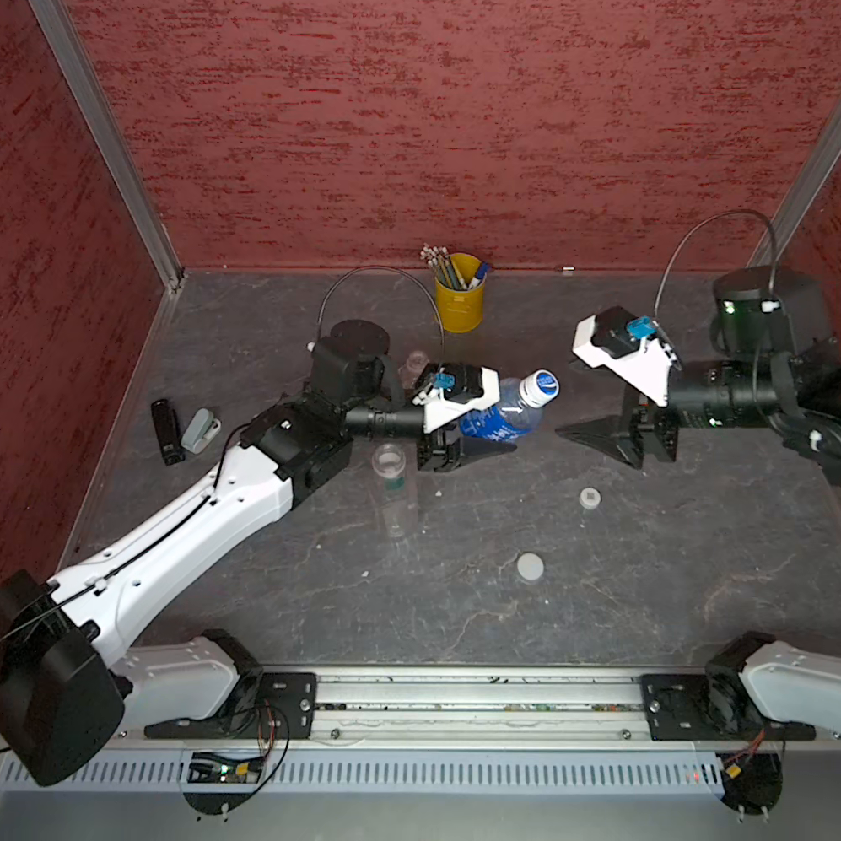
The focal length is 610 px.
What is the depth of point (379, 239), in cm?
120.1
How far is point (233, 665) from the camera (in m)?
0.64
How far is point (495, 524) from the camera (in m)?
0.91
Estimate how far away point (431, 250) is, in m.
1.02
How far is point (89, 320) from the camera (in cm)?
98.6
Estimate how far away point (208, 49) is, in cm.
91.3
